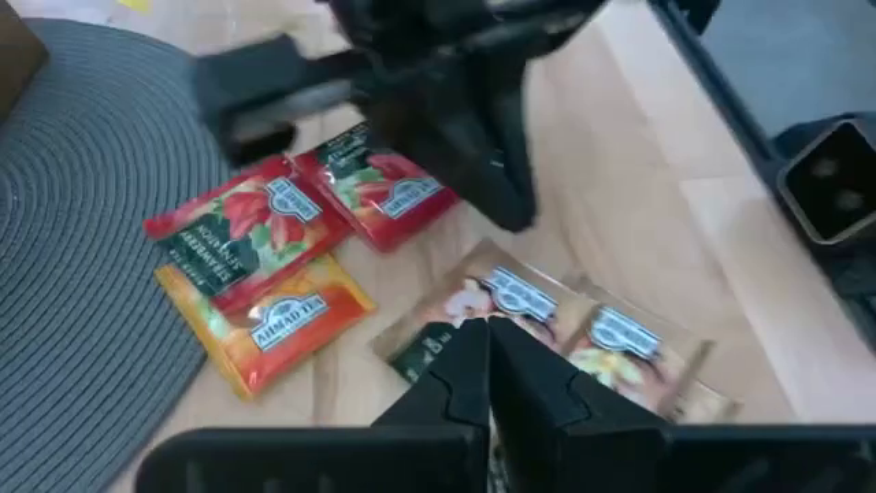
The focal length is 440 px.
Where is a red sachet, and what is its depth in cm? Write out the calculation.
Pixel: (234, 225)
Opposite edges: (184, 273), (310, 185)
Span in pixels = √((310 − 184)² + (273 − 185)²) = 154 px
Physical span ≈ 7.0 cm
Depth = focal length × physical span ÷ span in pixels = 440 × 7.0 ÷ 154 = 20.0 cm
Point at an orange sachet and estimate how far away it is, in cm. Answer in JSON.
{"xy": [267, 322], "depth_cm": 18.6}
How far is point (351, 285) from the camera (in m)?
0.20
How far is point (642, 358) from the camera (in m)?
0.17
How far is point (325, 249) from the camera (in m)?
0.21
